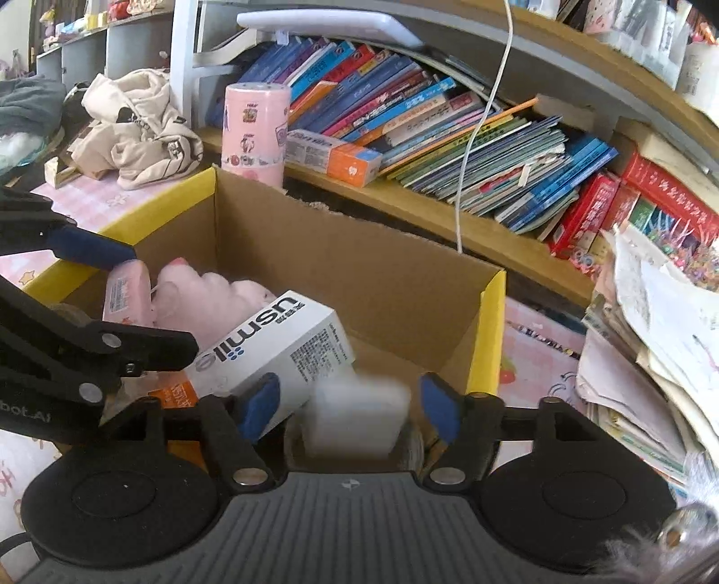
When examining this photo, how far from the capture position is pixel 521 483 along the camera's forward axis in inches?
1.99

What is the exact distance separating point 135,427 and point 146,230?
0.578 ft

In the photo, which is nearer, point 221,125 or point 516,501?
point 516,501

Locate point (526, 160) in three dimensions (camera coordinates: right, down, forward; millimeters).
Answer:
(234, -181, 367)

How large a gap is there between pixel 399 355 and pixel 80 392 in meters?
0.251

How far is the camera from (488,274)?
0.691ft

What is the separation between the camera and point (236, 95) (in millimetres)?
319

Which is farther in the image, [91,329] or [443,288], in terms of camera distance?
[443,288]

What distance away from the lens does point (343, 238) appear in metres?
0.237

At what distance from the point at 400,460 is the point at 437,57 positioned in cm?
45.4

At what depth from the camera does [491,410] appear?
0.277 ft

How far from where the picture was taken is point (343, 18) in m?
0.278

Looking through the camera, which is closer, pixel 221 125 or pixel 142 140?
pixel 142 140

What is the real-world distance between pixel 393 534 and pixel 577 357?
1.285ft

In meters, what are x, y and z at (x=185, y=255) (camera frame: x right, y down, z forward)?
(-0.134, -0.036, 0.255)

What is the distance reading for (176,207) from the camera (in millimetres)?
222

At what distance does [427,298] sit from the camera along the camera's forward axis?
0.239 meters

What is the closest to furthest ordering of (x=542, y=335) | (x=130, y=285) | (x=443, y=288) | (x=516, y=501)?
(x=516, y=501) < (x=130, y=285) < (x=443, y=288) < (x=542, y=335)

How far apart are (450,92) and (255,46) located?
1.057 ft

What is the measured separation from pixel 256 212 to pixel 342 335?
5.04 inches

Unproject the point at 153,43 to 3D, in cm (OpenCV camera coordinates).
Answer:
(-54.1, -71.3, 60.8)

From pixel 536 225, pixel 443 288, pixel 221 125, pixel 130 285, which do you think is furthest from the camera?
pixel 221 125

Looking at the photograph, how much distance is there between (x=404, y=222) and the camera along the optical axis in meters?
0.452
